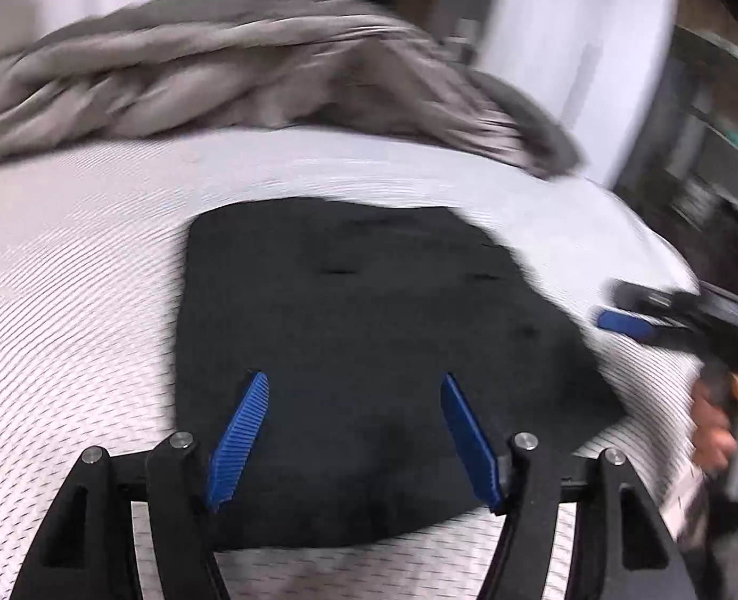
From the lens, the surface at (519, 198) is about 659 mm away.
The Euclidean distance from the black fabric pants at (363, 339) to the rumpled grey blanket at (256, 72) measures 474 mm.
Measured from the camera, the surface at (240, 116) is 502 mm away.
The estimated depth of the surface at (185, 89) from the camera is 375 mm.
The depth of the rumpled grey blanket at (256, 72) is 428 mm.
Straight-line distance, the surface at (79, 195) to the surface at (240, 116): 316 mm.
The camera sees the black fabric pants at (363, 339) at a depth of 252 mm.
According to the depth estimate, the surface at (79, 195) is 315 mm from the camera.
